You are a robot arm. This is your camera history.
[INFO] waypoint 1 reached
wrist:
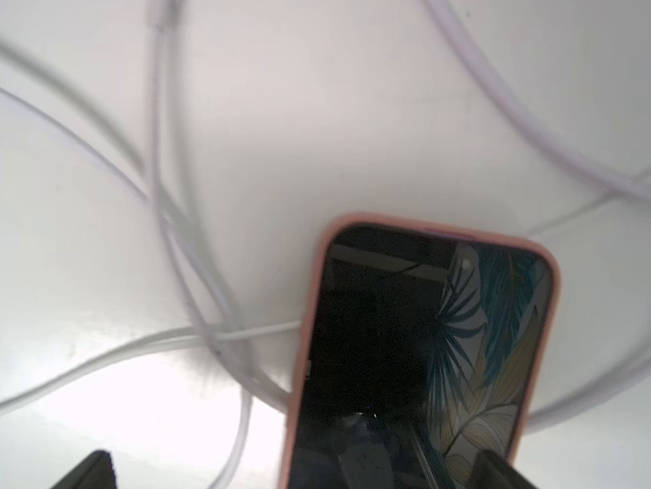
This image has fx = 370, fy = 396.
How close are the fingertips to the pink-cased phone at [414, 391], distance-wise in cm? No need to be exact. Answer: around 5 centimetres
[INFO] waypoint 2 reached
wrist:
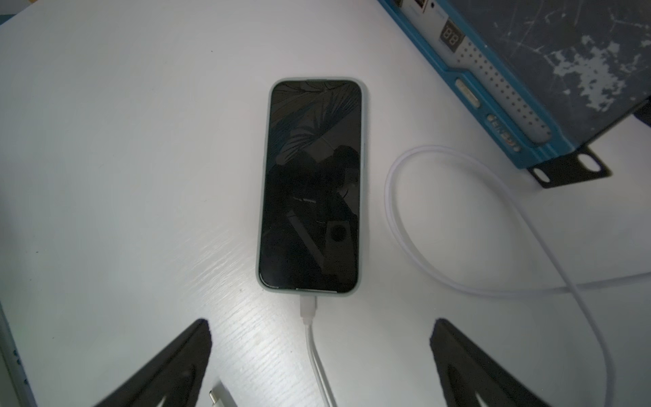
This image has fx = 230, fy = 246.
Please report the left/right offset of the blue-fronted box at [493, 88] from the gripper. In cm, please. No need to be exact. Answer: right by 11 centimetres
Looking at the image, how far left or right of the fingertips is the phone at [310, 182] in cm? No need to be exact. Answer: left by 1 centimetre
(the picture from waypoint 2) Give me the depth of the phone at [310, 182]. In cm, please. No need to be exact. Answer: around 17 centimetres
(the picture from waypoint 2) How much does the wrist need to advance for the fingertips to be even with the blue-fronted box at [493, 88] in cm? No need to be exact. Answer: around 10 centimetres
